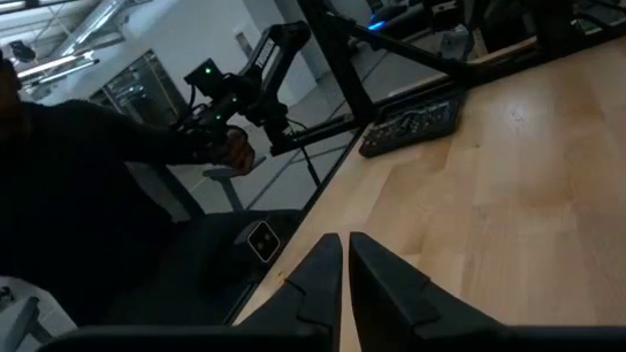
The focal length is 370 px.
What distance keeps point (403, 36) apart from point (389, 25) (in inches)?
2.04

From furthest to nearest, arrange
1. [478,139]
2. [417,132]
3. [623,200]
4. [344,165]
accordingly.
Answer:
1. [344,165]
2. [417,132]
3. [478,139]
4. [623,200]

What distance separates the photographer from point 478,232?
35.0cm

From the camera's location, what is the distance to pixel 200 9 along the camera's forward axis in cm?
512.4

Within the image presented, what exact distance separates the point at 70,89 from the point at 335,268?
5.791 metres

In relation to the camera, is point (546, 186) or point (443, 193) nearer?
point (546, 186)

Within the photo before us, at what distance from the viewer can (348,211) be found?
514 mm

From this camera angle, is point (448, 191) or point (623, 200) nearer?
point (623, 200)

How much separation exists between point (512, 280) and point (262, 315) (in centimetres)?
28.3

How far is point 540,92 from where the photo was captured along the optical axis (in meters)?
0.534

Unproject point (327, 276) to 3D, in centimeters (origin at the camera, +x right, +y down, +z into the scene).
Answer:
(0.3, 2.0, 7.5)

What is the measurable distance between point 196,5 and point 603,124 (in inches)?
219.05

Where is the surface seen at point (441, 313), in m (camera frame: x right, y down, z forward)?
(0.021, 0.023, 0.061)

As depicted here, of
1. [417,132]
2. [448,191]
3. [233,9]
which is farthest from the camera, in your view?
[233,9]

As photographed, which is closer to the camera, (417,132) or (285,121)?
(417,132)

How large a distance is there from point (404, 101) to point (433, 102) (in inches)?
3.31

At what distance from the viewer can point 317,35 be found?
0.745m

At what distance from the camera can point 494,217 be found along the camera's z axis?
1.169 ft

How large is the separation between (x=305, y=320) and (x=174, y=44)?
225.26 inches

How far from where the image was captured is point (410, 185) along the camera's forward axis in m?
0.491

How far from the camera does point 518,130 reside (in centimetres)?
47.3

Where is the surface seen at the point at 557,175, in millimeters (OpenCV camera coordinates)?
(239, 0, 365)

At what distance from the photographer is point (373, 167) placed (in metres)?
0.595
